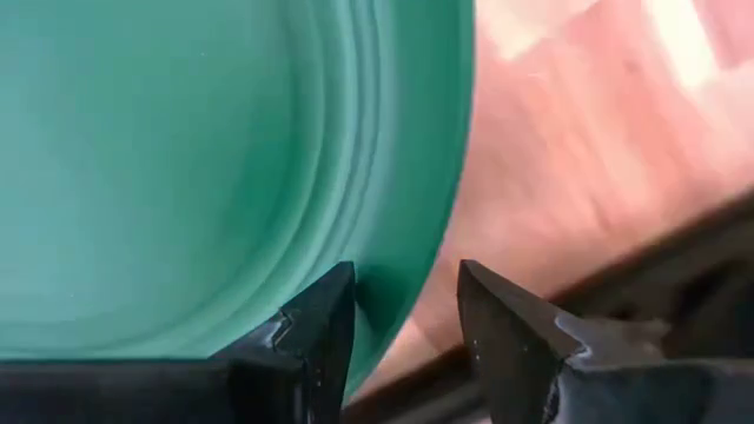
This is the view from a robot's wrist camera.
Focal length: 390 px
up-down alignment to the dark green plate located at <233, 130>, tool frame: up: 3.7 centimetres
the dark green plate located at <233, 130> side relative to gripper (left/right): left
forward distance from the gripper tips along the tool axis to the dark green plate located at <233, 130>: 3.3 centimetres
